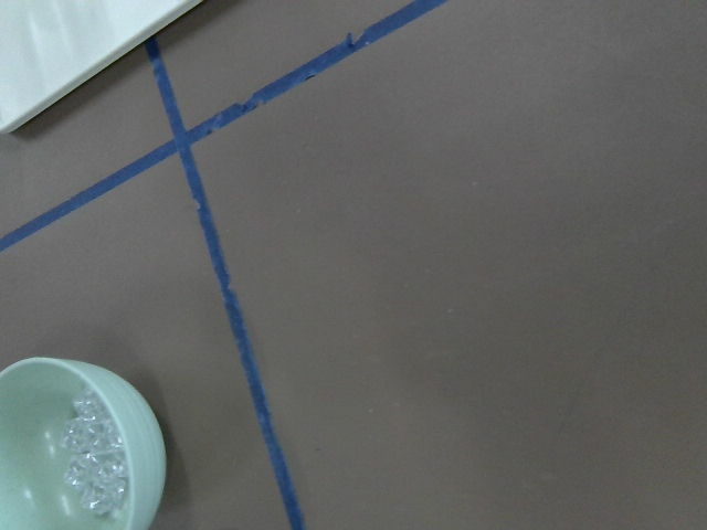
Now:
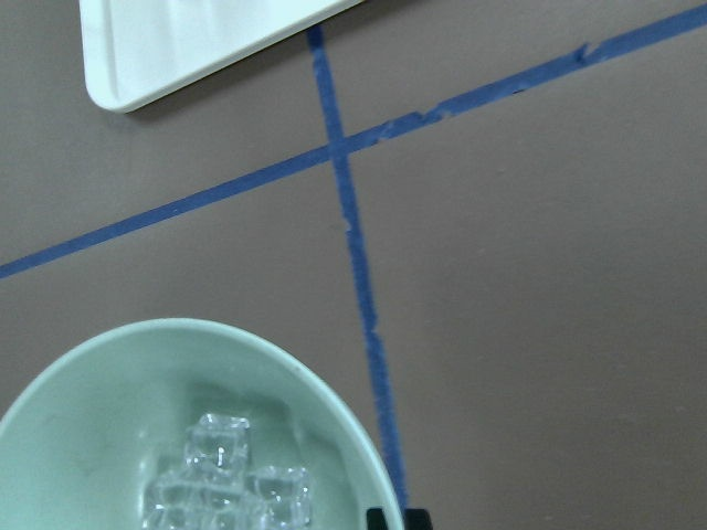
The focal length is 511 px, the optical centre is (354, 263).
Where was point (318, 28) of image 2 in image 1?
[154, 41]
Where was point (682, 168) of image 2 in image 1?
[430, 124]
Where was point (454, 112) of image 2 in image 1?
[265, 99]
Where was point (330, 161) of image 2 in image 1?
[177, 153]
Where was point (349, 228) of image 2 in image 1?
[199, 206]
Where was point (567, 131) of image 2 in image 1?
[348, 105]
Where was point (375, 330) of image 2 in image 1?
[229, 287]
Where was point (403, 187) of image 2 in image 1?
[235, 167]
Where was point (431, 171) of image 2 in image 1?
[254, 151]
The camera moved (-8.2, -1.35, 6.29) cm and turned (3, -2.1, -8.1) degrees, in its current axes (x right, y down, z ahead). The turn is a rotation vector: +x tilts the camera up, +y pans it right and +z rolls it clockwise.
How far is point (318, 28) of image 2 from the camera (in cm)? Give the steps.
Match in image 1: (154, 41)
Lens distortion: small
Without the rotation = (154, 41) rotated by (-3, 2.1, 8.1) degrees = (209, 51)
Disparity in x = 209 - 318 = -109 px
Pixels from centre = 209 - 354 = -145 px
Depth = (focal length * move right - pixels from centre * move ahead) / disparity = (511 * (-8.2) - (-145) * 6.29) / (-109) = (-4190.2 - (-912.05)) / (-109) = -3278.15 / (-109) = 30.1 cm
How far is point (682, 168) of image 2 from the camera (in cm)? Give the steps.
Match in image 1: (430, 124)
Lens distortion: small
Without the rotation = (430, 124) rotated by (-3, 2.1, 8.1) degrees = (465, 165)
Disparity in x = 465 - 682 = -217 px
Pixels from centre = 465 - 354 = 111 px
Depth = (focal length * move right - pixels from centre * move ahead) / disparity = (511 * (-8.2) - 111 * 6.29) / (-217) = (-4190.2 - 698.19) / (-217) = -4888.39 / (-217) = 22.5 cm
